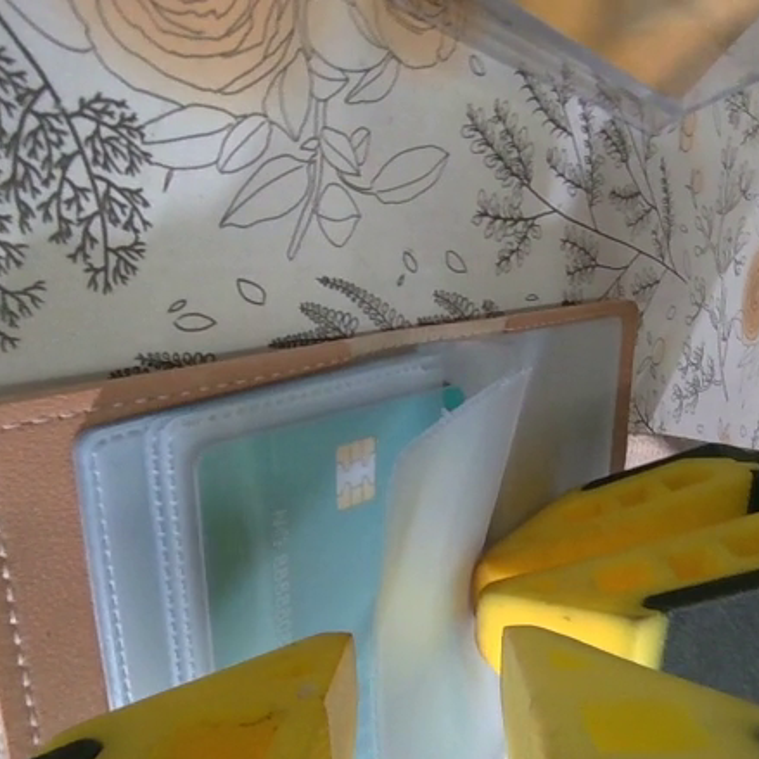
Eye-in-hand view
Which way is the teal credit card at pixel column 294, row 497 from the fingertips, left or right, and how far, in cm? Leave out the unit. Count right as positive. -2.1
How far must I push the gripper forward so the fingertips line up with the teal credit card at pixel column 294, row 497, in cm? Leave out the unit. 2.2
